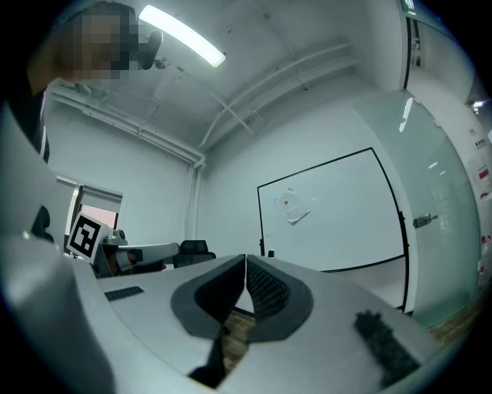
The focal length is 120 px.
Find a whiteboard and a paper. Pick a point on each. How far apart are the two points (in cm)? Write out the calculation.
Whiteboard: at (350, 228), depth ≈ 69.5 cm
Paper: at (289, 204), depth ≈ 105.6 cm
Difference in the image plane ≈ 42.5 cm
Depth difference = 105.6 − 69.5 = 36.1 cm
Straight-line distance = √(difference in the image plane² + depth difference²) = √(42.5² + 36.1²) = 55.8 cm
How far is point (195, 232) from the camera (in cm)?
214.0
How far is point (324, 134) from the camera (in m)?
1.298
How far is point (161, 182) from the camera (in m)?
1.904
